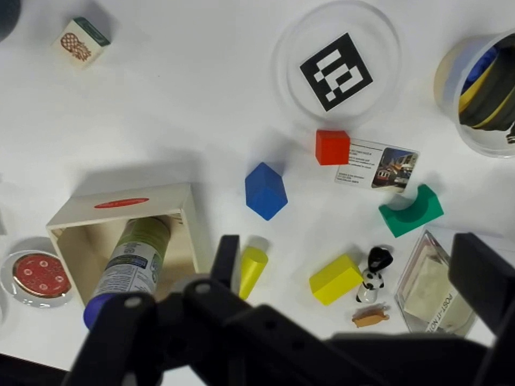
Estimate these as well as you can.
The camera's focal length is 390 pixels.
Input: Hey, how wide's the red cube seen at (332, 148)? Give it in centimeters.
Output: Around 3cm, I'd say.
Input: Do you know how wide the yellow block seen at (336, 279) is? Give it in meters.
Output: Just about 0.04m.
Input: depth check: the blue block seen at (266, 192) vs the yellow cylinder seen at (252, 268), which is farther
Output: The yellow cylinder, by depth.
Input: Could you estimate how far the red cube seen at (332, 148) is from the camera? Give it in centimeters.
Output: 40cm or so.
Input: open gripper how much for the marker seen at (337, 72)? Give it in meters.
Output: 0.06m or so.
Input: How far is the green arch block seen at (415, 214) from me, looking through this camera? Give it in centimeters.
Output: Roughly 45cm.
